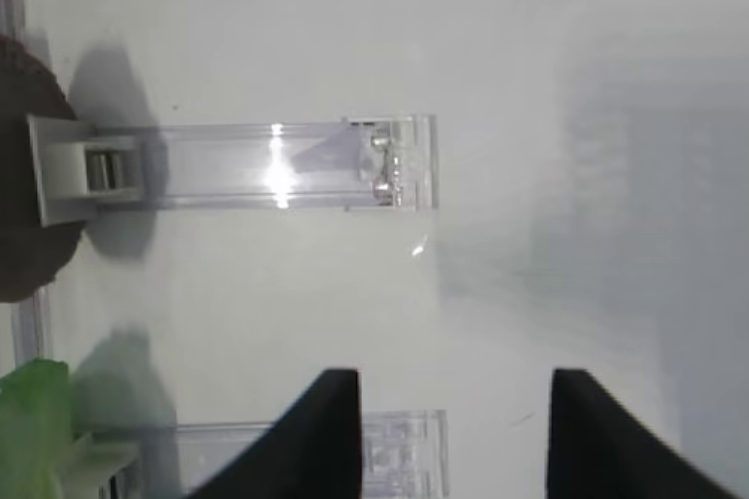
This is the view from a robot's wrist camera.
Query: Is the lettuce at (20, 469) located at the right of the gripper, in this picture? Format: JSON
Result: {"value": false}
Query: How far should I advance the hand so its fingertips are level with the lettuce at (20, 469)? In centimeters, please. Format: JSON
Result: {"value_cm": 10.2}
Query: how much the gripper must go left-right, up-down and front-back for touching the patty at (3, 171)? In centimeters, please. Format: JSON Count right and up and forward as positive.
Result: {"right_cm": -14.6, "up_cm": 0.9, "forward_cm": 13.1}
